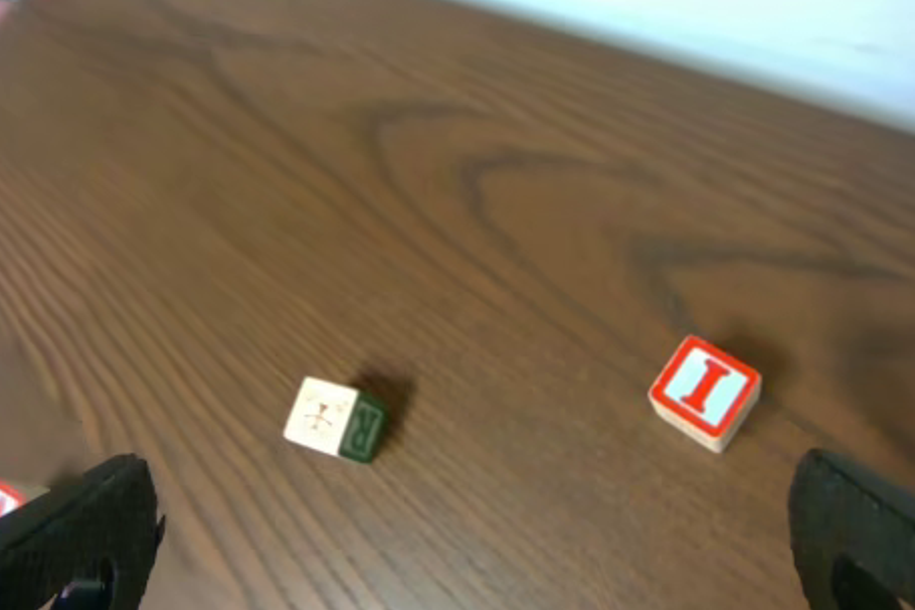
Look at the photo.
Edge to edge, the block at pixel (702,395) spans 1.3 inches.
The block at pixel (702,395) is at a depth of 9.5 inches.
